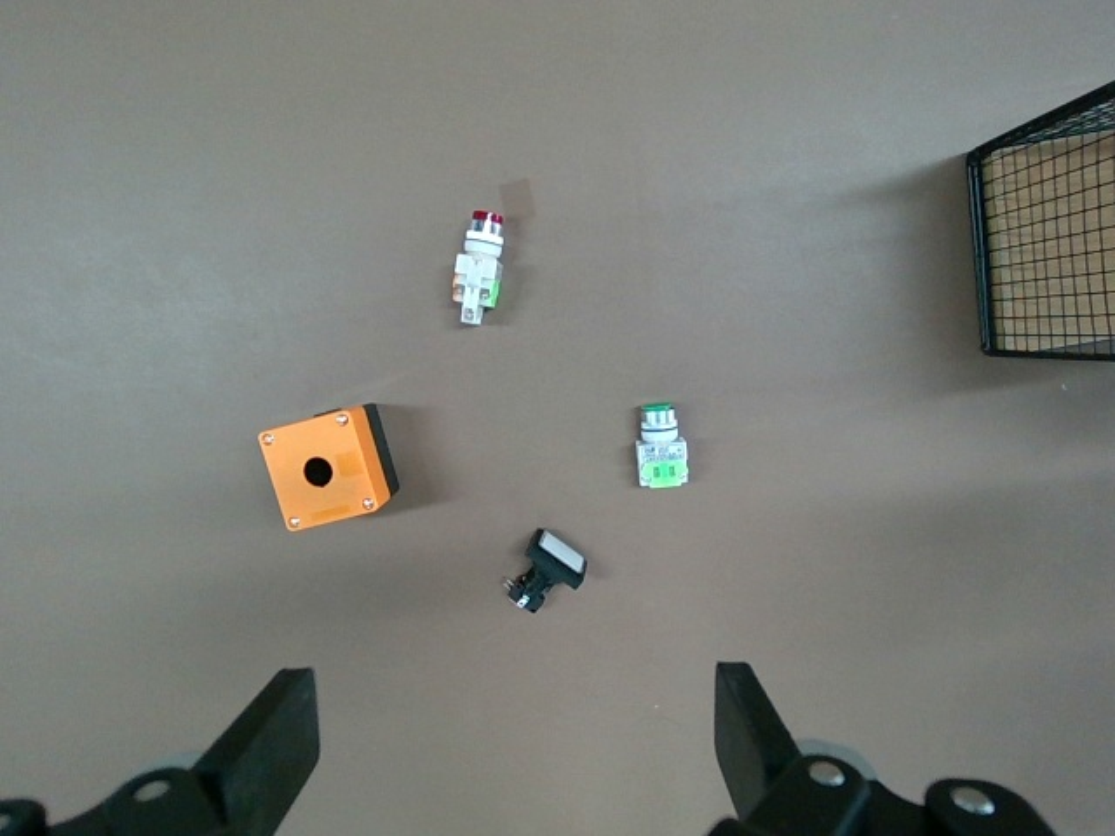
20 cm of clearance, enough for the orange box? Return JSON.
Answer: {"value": true}
